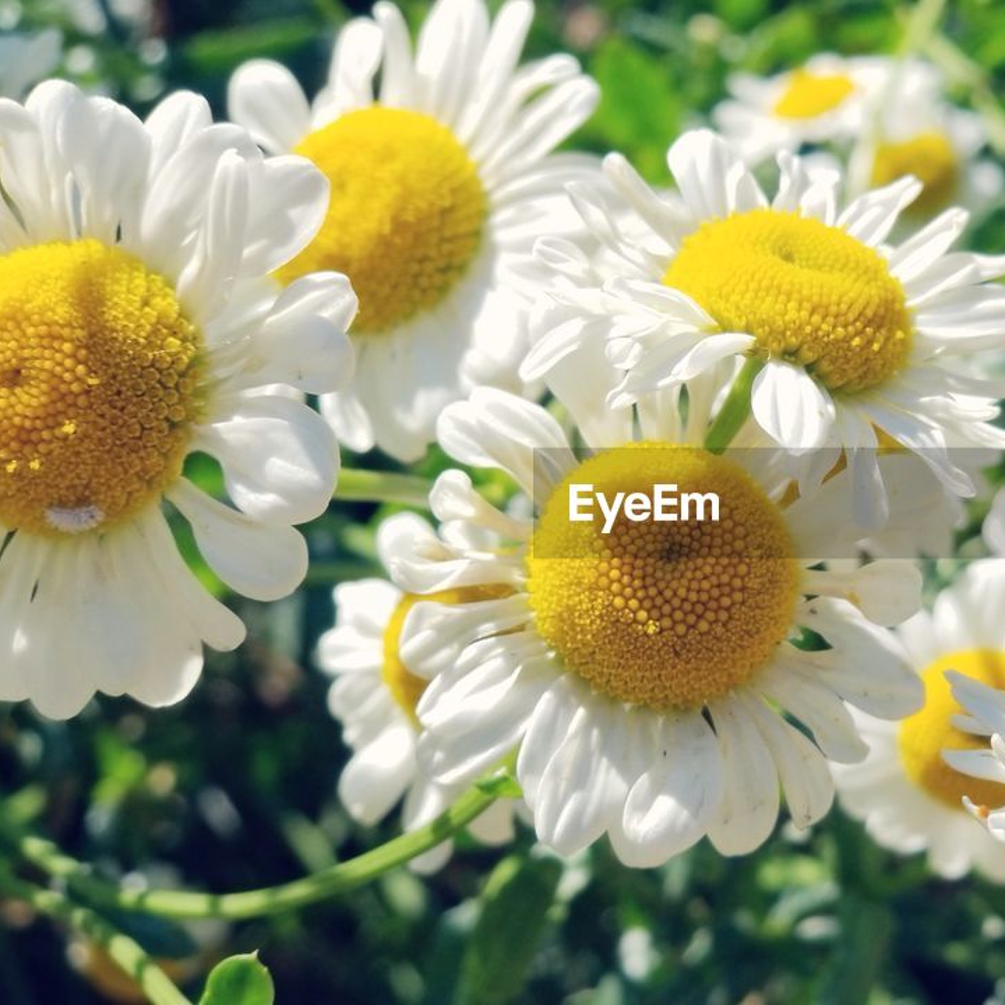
The range from the camera to the flower stem at 279,892 is 13.7 cm.
Looking through the camera, the yellow disc floret at 60,387 is about 12.2 cm away.
